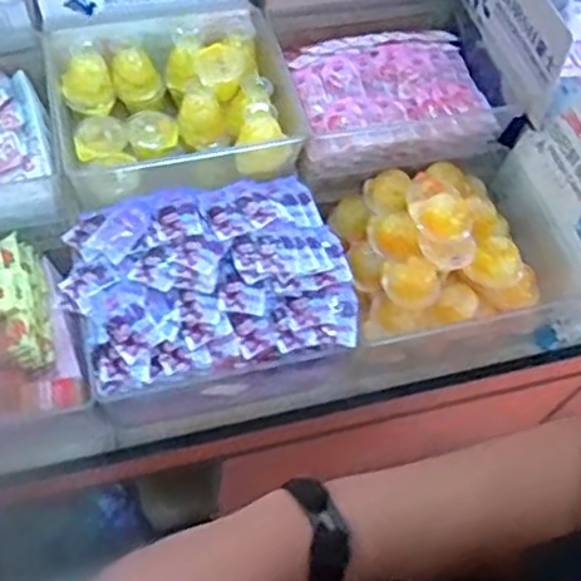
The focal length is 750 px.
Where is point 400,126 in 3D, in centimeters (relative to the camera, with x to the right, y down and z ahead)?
(14.4, -21.8, 98.3)

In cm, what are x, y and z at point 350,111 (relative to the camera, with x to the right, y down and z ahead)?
(7.9, -24.0, 99.0)

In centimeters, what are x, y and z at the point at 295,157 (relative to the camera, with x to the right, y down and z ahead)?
(0.6, -17.8, 99.3)

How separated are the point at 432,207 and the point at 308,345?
24.0 centimetres

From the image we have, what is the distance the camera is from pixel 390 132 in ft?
3.22

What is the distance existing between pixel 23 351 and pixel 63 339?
0.05m

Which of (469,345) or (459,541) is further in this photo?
(469,345)

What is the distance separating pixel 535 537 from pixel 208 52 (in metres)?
0.74

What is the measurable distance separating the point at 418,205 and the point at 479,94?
220 mm

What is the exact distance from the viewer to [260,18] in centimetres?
101.7

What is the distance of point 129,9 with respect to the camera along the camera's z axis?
991mm

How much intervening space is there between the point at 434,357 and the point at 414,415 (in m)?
0.12

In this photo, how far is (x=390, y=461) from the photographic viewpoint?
3.711 ft

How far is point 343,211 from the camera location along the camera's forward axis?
1.01 m

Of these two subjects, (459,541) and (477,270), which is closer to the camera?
(459,541)

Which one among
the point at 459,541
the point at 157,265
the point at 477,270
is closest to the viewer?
the point at 459,541

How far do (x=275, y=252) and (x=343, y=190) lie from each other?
0.24 metres

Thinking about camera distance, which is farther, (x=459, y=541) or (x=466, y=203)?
(x=466, y=203)

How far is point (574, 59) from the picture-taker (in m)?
1.02

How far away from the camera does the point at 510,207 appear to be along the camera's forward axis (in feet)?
3.62

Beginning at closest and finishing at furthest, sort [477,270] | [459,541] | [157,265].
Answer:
[459,541]
[157,265]
[477,270]

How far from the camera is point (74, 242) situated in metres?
0.90

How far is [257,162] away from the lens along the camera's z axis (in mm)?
996
